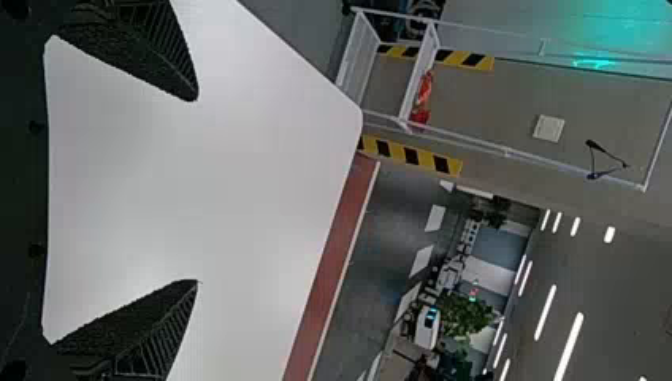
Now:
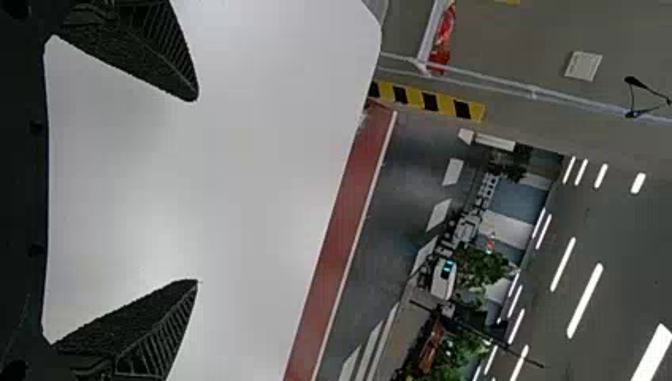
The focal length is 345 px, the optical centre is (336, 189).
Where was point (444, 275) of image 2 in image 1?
[428, 323]
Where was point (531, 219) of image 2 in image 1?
[513, 266]
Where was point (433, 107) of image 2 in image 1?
[414, 160]
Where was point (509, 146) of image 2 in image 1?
[488, 195]
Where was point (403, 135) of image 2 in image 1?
[386, 184]
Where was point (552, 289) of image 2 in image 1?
[536, 339]
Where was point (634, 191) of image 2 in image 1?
[607, 240]
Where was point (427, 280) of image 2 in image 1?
[410, 328]
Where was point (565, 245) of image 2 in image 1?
[546, 292]
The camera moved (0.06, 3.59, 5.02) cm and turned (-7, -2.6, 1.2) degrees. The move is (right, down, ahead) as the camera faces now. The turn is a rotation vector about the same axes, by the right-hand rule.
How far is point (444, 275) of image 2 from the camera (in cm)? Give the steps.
Same point in image 1: (428, 323)
Lens distortion: small
With the camera's turn undone = (428, 323) rotated by (7, 2.6, -1.2) degrees = (443, 276)
Shift in x = 443 - 444 = -1 px, too small to triangulate
Depth by eye ~ 718.7 cm
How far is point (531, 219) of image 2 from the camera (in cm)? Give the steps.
Same point in image 1: (513, 266)
Lens distortion: small
With the camera's turn undone = (513, 266) rotated by (7, 2.6, -1.2) degrees = (531, 220)
Shift in y = 220 - 219 = 1 px, too small to triangulate
Depth by eye ~ 1211.6 cm
